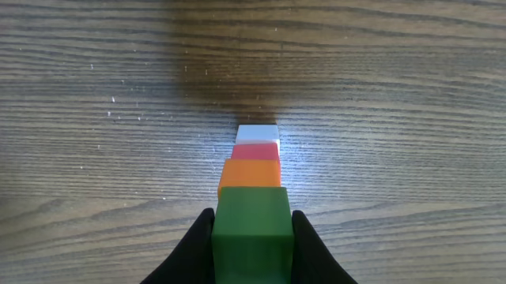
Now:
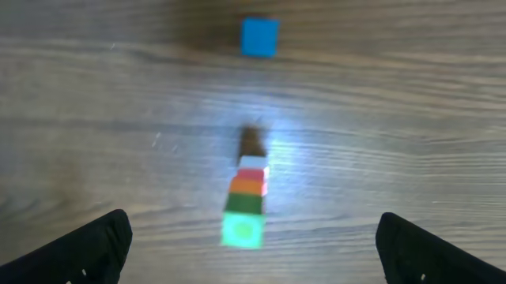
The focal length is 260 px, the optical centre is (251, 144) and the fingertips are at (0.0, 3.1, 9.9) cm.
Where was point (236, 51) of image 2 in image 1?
out of view
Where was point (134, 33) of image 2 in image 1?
out of view
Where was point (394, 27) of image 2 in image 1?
out of view
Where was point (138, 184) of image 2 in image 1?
[97, 171]
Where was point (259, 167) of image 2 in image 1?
[268, 138]
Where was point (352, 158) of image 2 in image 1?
[401, 122]
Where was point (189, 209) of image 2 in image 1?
[169, 203]
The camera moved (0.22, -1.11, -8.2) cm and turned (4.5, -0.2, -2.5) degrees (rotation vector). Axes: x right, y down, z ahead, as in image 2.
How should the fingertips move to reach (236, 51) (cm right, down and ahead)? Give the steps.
Same point in image 1: out of view, so can't triangulate
Depth by eye ≈ 22.9 cm
Right of the camera = (x - centre x) · depth / focal length = (236 - 251) · 22.9 / 260 = -1.3 cm
Down from the camera = (y - centre y) · depth / focal length = (51 - 144) · 22.9 / 260 = -8.2 cm
From the fingertips = (right, down, depth) - fingertips = (-1.3, -8.2, 22.9) - (0.0, 3.1, 9.9) = (-1.3, -11.3, 13.0) cm
Between the fingers? no
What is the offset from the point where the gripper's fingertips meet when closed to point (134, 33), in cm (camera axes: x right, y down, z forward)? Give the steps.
Same point in image 1: out of view, so can't triangulate
Depth by eye ≈ 22.9 cm
Right of the camera ≈ -10.5 cm
Down from the camera ≈ -9.9 cm
From the fingertips = (right, down, depth) - fingertips = (-10.5, -9.9, 22.9) - (0.0, 3.1, 9.9) = (-10.5, -13.0, 13.0) cm
Between the fingers? no
